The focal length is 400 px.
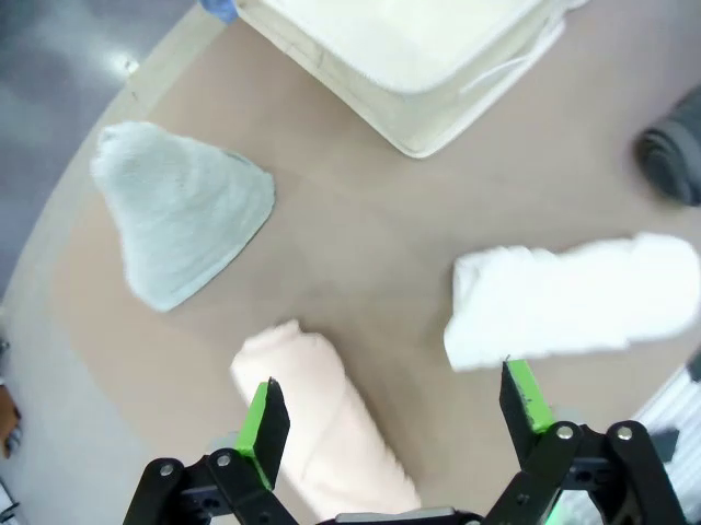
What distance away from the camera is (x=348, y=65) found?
202 mm

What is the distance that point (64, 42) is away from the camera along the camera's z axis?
154.5cm

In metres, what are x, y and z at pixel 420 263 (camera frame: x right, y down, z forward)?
(0.062, -0.004, 0.342)

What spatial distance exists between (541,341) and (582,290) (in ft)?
0.156

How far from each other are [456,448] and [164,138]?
0.355 meters

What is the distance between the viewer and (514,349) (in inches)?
10.60

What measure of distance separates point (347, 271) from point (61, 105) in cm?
205.0

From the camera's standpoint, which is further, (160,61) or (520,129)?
(160,61)

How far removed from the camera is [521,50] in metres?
0.242

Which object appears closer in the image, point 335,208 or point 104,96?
point 335,208

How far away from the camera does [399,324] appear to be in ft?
1.145

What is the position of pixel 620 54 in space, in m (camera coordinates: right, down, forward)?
(0.269, -0.211, 0.285)

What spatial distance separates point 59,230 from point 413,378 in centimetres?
187.0

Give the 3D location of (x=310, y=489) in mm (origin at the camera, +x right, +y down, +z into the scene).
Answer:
(-32, 191, 303)

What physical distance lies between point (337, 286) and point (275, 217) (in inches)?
3.43

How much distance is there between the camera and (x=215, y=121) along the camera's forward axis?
37.2 centimetres

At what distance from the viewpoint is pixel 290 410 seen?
29.7 cm

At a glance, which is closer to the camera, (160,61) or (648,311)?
(648,311)

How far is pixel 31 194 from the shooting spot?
1.587m

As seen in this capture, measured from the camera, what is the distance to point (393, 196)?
1.121 feet

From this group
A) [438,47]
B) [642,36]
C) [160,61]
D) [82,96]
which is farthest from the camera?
[82,96]

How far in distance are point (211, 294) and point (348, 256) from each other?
0.481 feet

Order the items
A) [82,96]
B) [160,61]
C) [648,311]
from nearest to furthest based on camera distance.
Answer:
[648,311] < [160,61] < [82,96]
